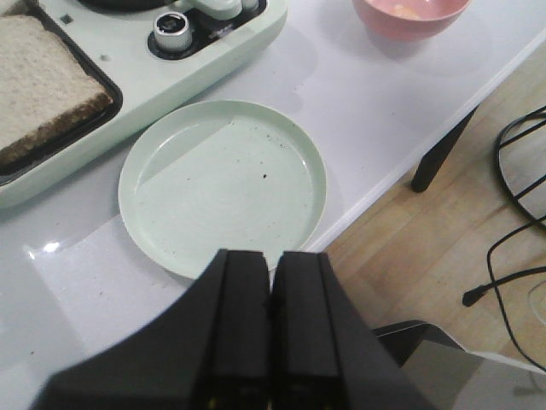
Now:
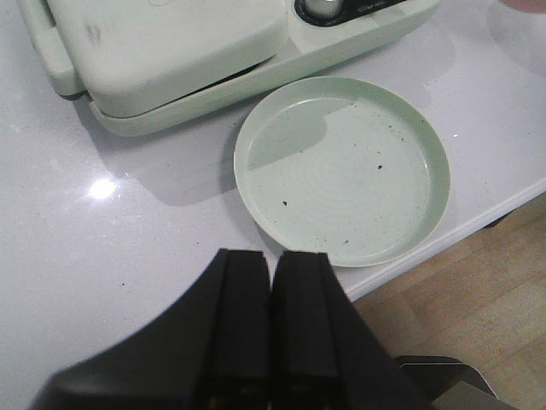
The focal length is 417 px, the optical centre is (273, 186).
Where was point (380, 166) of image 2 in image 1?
[264, 176]
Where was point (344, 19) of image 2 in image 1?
[197, 48]
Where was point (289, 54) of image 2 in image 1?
[150, 92]
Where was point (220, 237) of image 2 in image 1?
[123, 282]
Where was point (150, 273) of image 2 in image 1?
[59, 335]
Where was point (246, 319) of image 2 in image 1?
on the gripper
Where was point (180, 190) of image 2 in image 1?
[75, 245]
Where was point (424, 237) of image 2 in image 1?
[310, 232]
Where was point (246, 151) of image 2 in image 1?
[133, 192]
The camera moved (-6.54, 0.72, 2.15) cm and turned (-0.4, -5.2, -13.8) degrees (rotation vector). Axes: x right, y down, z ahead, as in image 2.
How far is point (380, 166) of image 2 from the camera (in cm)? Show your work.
Same point in image 1: (264, 176)
Lens distortion: small
Without the rotation = (264, 176) rotated by (0.4, 5.2, 13.8) degrees = (305, 176)
Disparity in x = 305 - 380 = -75 px
Pixels from centre = 305 - 273 = 32 px
Depth = (focal length * move right - pixels from centre * move ahead) / disparity = (417 * (-6.54) - 32 * 2.15) / (-75) = (-2727.18 - 68.8) / (-75) = -2795.98 / (-75) = 37.3 cm
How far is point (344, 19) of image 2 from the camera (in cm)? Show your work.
Same point in image 1: (197, 48)
Lens distortion: small
Without the rotation = (197, 48) rotated by (0.4, 5.2, 13.8) degrees = (270, 36)
Disparity in x = 270 - 344 = -74 px
Pixels from centre = 270 - 273 = -3 px
Depth = (focal length * move right - pixels from centre * move ahead) / disparity = (417 * (-6.54) - (-3) * 2.15) / (-74) = (-2727.18 - (-6.45)) / (-74) = -2720.73 / (-74) = 36.8 cm
